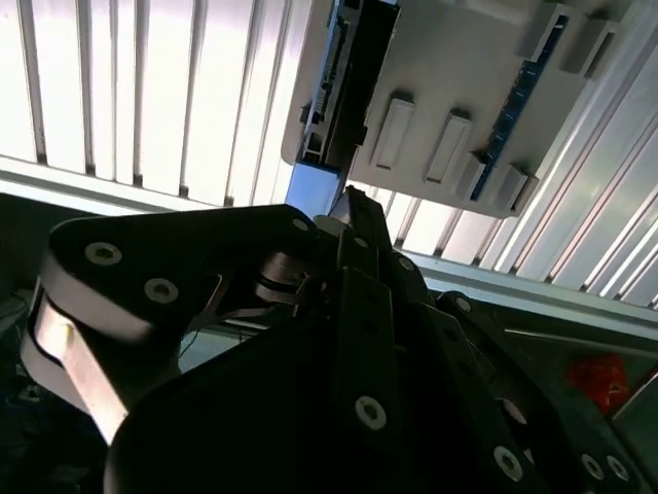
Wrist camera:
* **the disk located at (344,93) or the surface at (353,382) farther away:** The disk located at (344,93)
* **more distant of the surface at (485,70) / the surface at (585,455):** The surface at (485,70)
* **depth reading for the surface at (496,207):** 0.348 meters
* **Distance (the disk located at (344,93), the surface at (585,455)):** 0.139 meters
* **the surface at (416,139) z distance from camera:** 0.317 meters
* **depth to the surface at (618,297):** 0.410 meters
